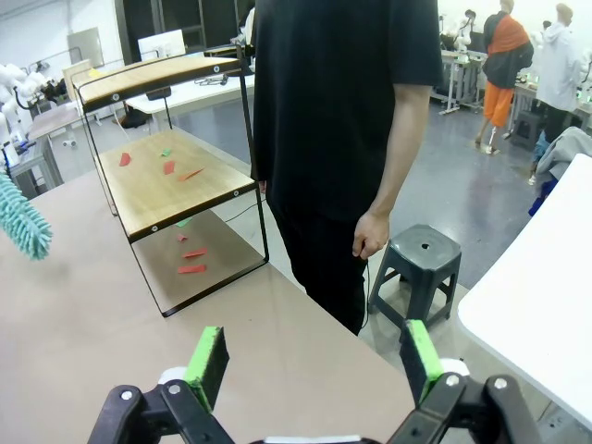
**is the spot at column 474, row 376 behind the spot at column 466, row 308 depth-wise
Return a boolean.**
True

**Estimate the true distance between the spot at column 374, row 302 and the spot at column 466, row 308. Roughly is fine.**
~1014 millimeters.

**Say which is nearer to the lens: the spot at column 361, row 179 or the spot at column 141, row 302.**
The spot at column 141, row 302.

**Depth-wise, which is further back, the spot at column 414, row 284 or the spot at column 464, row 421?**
The spot at column 414, row 284.

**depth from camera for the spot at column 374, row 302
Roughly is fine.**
~1456 millimeters.

